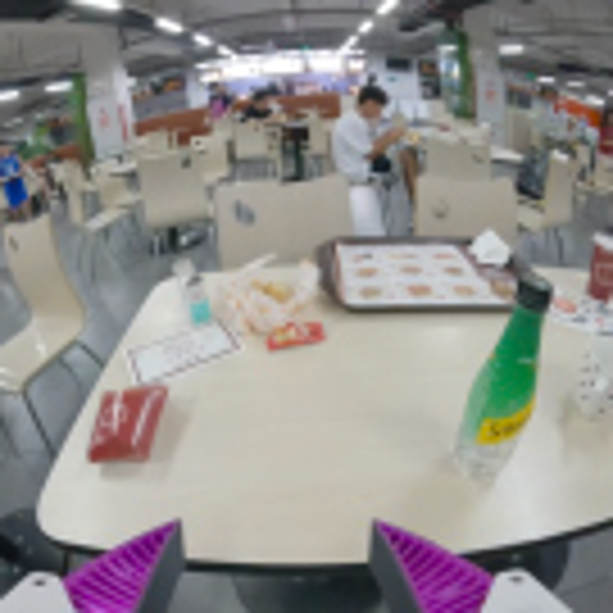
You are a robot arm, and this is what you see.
spatial distance the grey tray at (415, 274) to the white table at (338, 442) ... 420 millimetres
farther from lens, the grey tray at (415, 274) or the white bag at (183, 351) ... the grey tray
distance from camera to the person at (365, 156) ... 2504 millimetres
the white table at (338, 442) distance to camera ... 415 millimetres
camera range to the green bottle at (501, 388) ... 302 millimetres
line length the white bag at (183, 351) to the red packet at (129, 424) ... 188 millimetres
